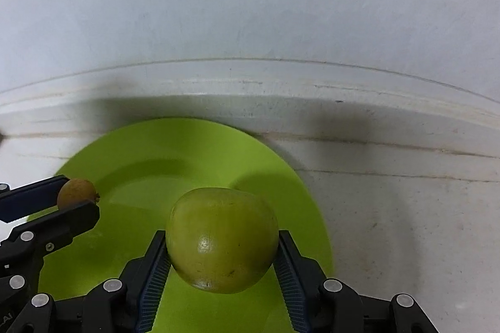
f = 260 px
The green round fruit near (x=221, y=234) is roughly 45 mm across.
